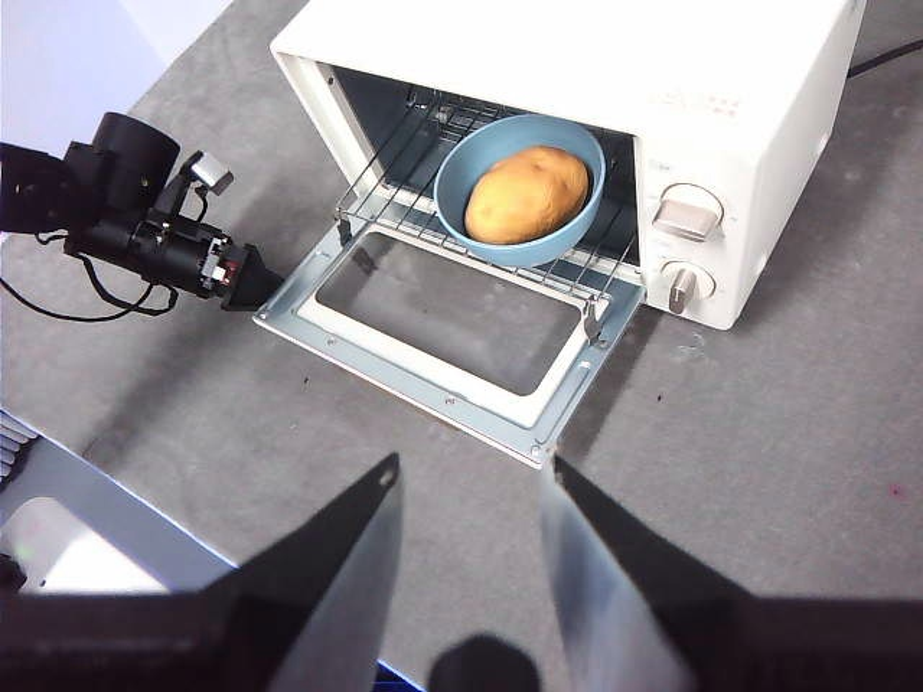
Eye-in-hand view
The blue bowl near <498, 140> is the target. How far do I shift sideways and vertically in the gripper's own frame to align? Right: 1.9 cm and up: 4.0 cm.
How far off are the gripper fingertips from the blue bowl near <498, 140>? 37.6 cm.
